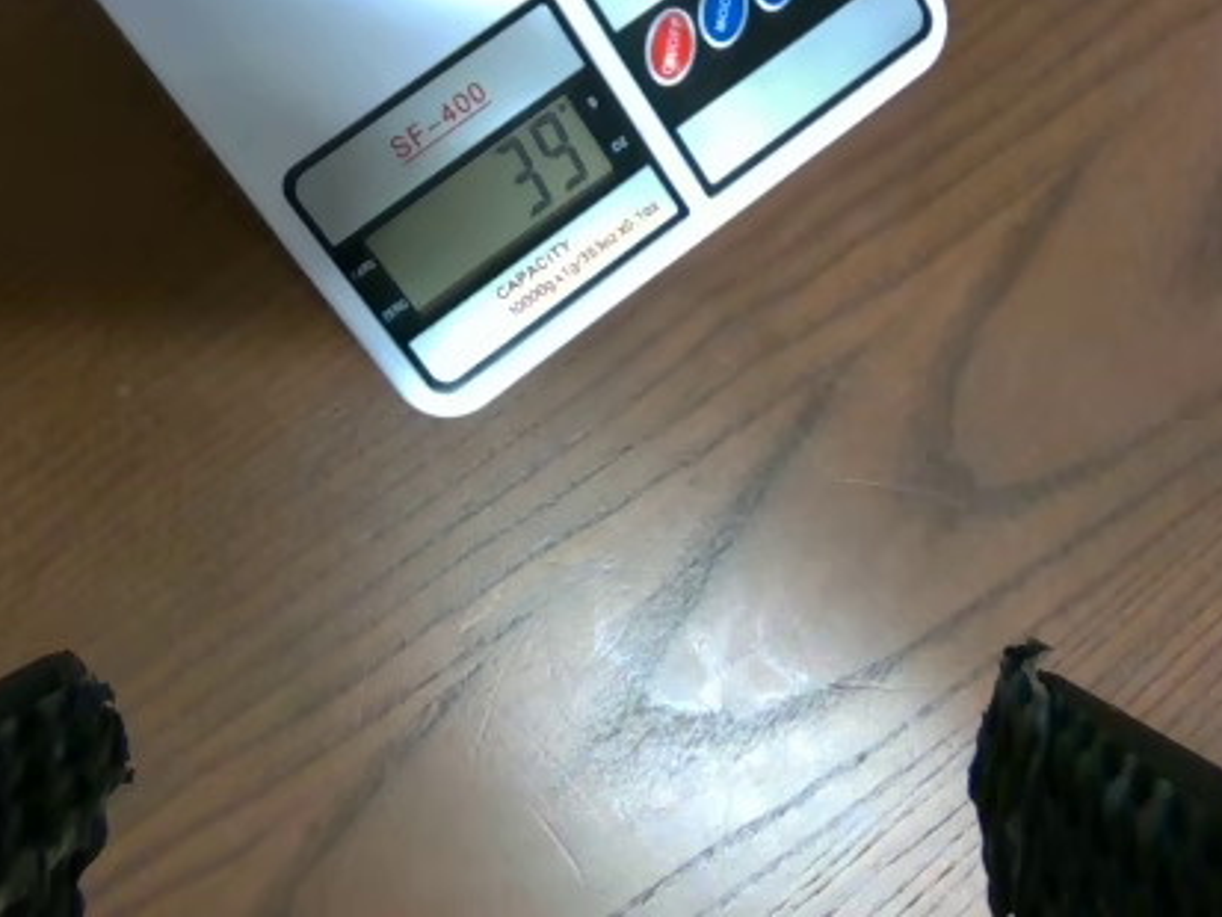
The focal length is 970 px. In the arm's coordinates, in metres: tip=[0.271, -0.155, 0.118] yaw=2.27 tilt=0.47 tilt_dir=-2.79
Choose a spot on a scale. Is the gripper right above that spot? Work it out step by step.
Scale: pixel (504, 57)
Spot straight below the gripper: (455, 526)
Offset right in the picture ≈ 0.007 m
Offset up in the picture ≈ 0.100 m
Picture right, in the arm's axes = (cos(yaw), sin(yaw)) = (cos(2.27), sin(2.27)) = (-0.644, 0.765)
Picture up, in the arm's axes = (-sin(yaw), cos(yaw)) = (-0.765, -0.644)
Move = offset right × picture right + offset up × picture up = 0.007 × (-0.644, 0.765) + 0.100 × (-0.765, -0.644) = (-0.081, -0.059) m
New position = tip + move = (0.271, -0.155) + (-0.081, -0.059) = (0.190, -0.214) m
Length of the move = √((-0.081)² + (-0.059)²) = 0.100 m
Lined up (within 0.02 m)? 0.100 ≥ 0.02, so no
